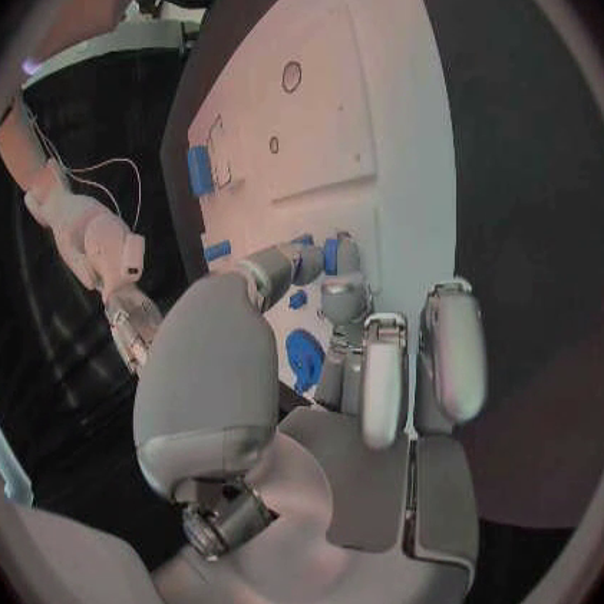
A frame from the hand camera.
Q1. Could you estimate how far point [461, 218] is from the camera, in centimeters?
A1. 9.1 centimeters

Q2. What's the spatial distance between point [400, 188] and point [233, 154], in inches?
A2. 7.1 inches

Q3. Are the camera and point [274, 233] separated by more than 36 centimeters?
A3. No

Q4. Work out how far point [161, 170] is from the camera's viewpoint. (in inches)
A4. 18.3 inches

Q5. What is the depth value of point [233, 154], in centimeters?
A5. 19.0 centimeters

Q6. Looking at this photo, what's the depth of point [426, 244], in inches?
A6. 4.3 inches

